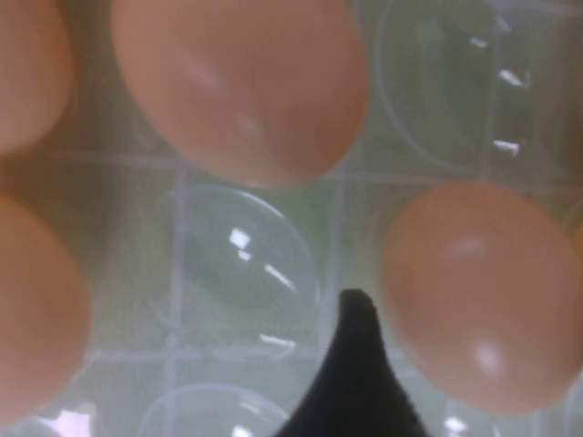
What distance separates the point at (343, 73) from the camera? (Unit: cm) approx. 11.1 cm
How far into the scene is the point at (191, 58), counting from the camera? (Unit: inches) approx. 4.1 in
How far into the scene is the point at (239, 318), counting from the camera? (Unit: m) approx. 0.147 m
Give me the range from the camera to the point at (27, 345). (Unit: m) approx. 0.110 m
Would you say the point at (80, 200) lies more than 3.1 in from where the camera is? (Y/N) Y
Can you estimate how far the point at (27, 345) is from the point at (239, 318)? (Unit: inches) approx. 2.1 in
